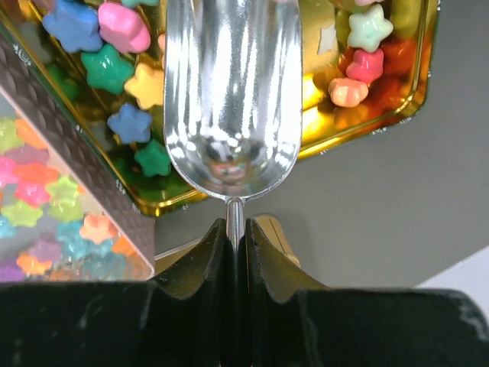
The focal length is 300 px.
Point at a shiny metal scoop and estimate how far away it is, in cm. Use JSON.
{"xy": [233, 128], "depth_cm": 10.5}
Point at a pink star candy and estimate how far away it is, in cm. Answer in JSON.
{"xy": [8, 164], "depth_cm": 17.6}
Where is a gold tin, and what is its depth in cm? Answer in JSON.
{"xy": [398, 95], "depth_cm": 20.8}
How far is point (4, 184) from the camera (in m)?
0.183
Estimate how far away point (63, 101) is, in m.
0.149
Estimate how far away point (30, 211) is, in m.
0.198
